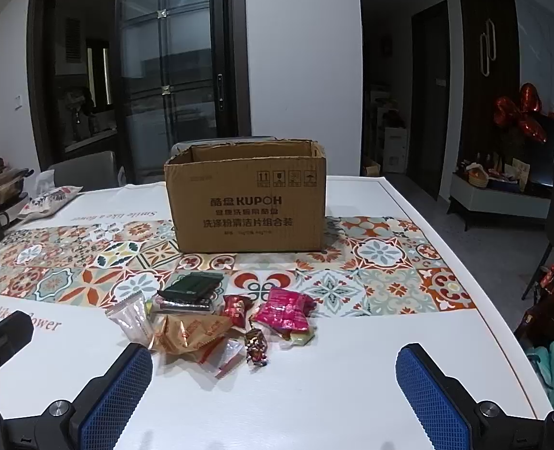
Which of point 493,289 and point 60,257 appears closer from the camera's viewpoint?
point 60,257

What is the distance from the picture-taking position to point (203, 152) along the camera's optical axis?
536 mm

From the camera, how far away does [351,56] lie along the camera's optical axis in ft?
4.44

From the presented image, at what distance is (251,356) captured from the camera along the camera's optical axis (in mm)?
271

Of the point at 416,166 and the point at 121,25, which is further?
the point at 416,166

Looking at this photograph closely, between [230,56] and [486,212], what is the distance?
2.23 meters

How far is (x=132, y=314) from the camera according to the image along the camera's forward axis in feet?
0.94

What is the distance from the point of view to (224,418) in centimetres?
21.6

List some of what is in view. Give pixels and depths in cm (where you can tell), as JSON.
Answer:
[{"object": "cardboard box", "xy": [245, 199], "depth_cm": 42.5}, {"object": "dark green packet", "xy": [193, 288], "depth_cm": 35.3}, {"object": "gold-foil packet", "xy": [193, 329], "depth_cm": 25.4}, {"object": "pink packet", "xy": [284, 311], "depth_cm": 30.4}, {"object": "clear pouch", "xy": [133, 317]}]

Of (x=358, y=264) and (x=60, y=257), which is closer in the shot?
(x=358, y=264)

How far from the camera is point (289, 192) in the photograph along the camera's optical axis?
0.42 m

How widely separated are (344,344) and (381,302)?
8.9 centimetres

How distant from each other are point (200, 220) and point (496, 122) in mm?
2699

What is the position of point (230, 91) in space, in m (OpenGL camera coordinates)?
(-0.258, 0.757, -1.543)

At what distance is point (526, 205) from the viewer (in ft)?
6.40

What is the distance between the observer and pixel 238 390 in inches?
9.59

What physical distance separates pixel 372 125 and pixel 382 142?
0.29 meters

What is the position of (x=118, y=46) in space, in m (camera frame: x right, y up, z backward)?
(-0.972, 1.149, -1.416)
